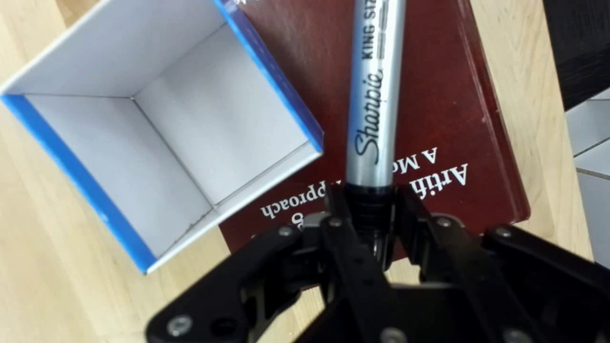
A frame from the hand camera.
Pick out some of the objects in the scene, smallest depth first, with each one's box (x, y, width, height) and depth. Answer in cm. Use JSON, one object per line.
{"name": "dark red book", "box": [221, 0, 308, 251], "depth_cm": 21.7}
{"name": "white and blue box", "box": [0, 0, 323, 272], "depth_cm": 22.7}

